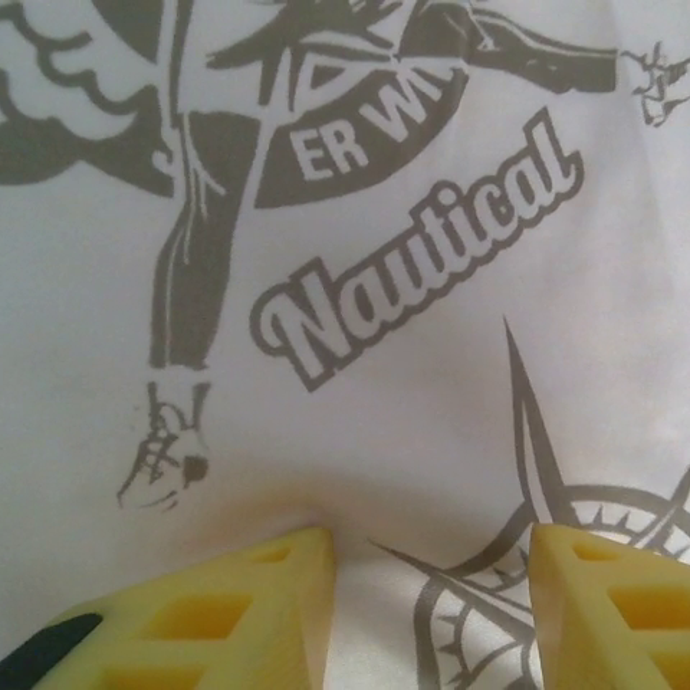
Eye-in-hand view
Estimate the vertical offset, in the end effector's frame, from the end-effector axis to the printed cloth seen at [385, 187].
2.1 inches up
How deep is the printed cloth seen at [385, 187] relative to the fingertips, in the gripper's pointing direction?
~1.1 inches
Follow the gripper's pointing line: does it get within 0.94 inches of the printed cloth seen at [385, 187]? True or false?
false
